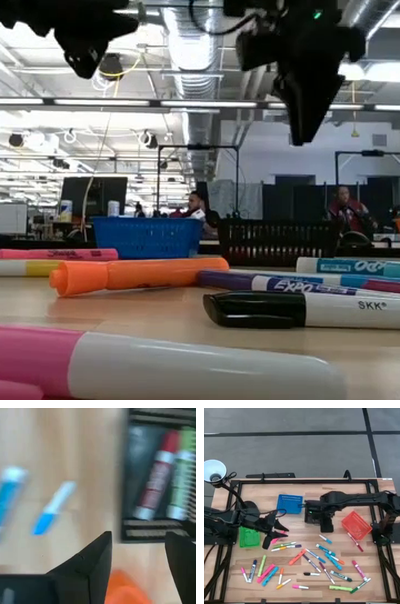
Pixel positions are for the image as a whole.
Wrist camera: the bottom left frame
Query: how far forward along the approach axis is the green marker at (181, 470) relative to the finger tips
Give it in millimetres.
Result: 137 mm
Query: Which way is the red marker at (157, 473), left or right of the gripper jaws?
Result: right
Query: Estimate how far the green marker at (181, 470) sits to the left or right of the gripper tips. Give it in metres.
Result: 0.067 m right
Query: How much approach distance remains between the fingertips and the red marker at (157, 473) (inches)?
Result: 5.1 in
